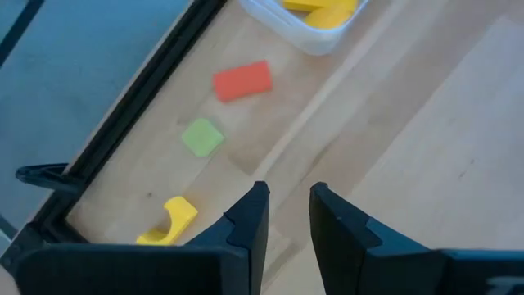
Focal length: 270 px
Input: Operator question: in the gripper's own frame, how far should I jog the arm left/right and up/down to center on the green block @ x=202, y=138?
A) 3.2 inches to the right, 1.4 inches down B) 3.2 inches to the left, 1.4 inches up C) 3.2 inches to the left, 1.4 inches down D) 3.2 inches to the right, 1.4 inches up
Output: C
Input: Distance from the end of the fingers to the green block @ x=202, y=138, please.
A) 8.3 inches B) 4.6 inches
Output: A
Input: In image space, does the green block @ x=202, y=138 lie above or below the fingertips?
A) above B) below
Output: A
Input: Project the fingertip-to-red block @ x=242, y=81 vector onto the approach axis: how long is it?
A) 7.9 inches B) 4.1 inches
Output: A
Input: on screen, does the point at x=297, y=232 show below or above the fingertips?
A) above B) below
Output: B
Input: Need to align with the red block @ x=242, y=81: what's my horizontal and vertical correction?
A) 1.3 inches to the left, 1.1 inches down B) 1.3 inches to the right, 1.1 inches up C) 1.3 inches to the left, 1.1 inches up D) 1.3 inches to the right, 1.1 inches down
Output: C
